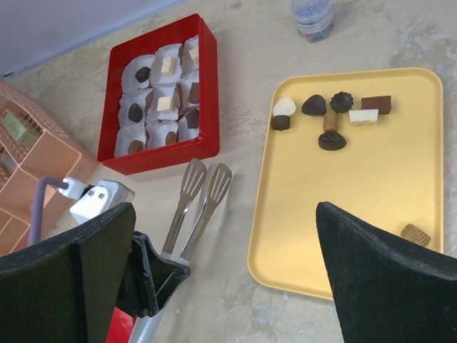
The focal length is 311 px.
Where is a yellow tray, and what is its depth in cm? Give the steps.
Pixel: (362, 185)
Edge pixels: (259, 184), (444, 183)
Apparent span = √((444 − 259)² + (184 − 183)²) = 185 px
Actual span ≈ 22.4 cm
Depth = focal length × actual span ÷ apparent span = 311 × 22.4 ÷ 185 = 37.7 cm
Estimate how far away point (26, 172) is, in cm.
55.2
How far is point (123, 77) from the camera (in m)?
0.61
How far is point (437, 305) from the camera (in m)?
0.06
